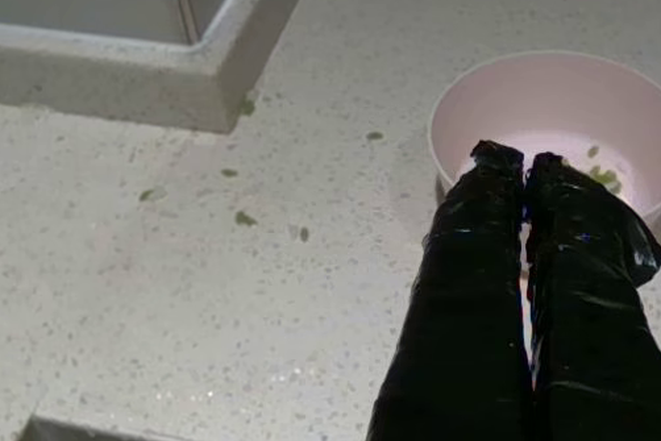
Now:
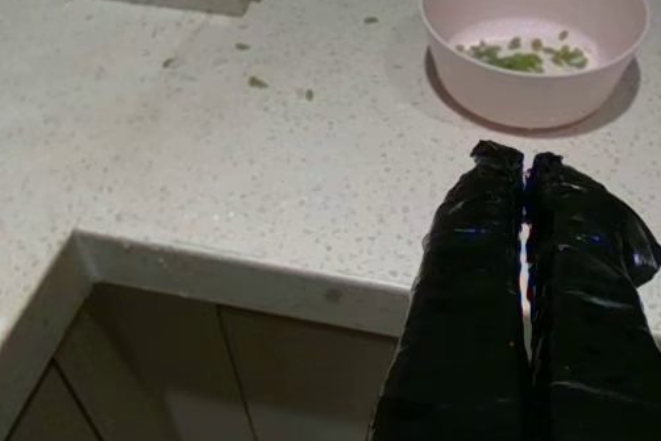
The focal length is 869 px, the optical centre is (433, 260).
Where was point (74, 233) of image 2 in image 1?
[31, 420]
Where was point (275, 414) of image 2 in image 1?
out of view
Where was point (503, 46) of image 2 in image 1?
hidden
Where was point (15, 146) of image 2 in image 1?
out of view
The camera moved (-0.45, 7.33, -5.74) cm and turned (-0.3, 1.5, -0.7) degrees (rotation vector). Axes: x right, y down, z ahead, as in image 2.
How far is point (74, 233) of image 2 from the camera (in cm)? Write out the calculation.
In image 1: (31, 420)
Lens distortion: small
Without the rotation = (31, 420) rotated by (0.3, -1.5, 0.7) degrees = (2, 412)
Shift in y = 412 − 233 = 179 px
Pixels from centre = 412 − 260 = 152 px
Depth = (focal length × move down − pixels from centre × move ahead) ÷ shift = (869 × 7.33 − 152 × (-5.74)) ÷ 179 = (6369.77 − (-872.48)) ÷ 179 = 7242.25 ÷ 179 = 40.5 cm
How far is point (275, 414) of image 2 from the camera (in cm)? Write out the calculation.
In image 1: out of view, so can't triangulate
Depth by eye ≈ 53.7 cm
